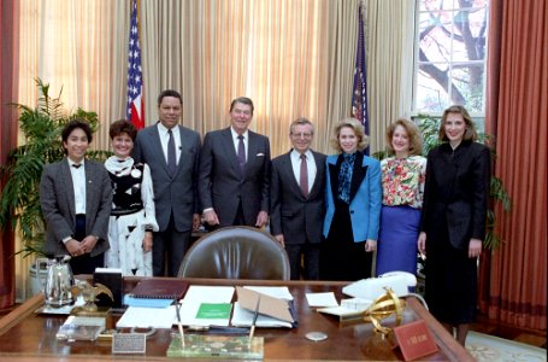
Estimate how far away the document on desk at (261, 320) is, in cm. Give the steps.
Endpoints: (233, 306), (292, 327)
Real size ≈ 17.7 cm
Apparent size = √((292 - 233)² + (327 - 306)²) = 63 px
Focal length ≈ 580 px
Depth = focal length × real size / apparent size = 580 × 17.7 / 63 = 163.0 cm
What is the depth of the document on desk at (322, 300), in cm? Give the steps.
Endpoints: (306, 300), (336, 299)
Real size ≈ 10.0 cm
Apparent size = √((336 - 306)² + (300 - 299)²) = 30 px
Depth = focal length × real size / apparent size = 580 × 10.0 / 30 = 193.3 cm
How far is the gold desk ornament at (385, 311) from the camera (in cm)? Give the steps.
Endpoints: (403, 299), (374, 331)
Real size ≈ 12.1 cm
Apparent size = √((403 - 374)² + (331 - 299)²) = 43 px
Depth = focal length × real size / apparent size = 580 × 12.1 / 43 = 163.2 cm
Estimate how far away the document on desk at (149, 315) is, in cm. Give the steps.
Endpoints: (118, 320), (176, 320)
Real size ≈ 16.9 cm
Apparent size = 176 - 118 = 58 px
Depth = focal length × real size / apparent size = 580 × 16.9 / 58 = 169.0 cm
